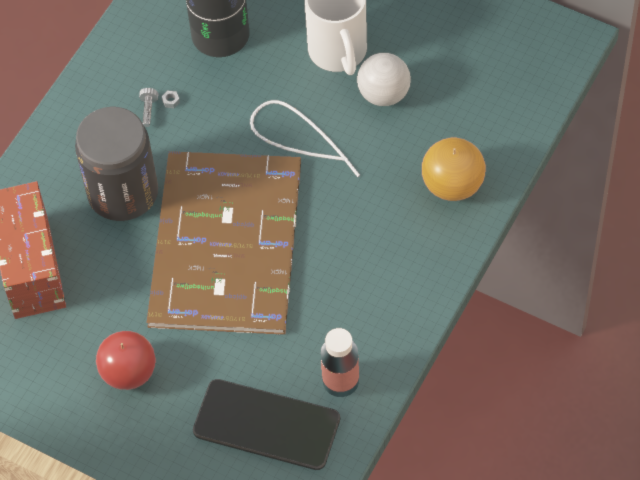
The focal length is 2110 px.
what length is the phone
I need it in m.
0.16 m.

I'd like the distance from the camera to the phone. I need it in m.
2.45 m.

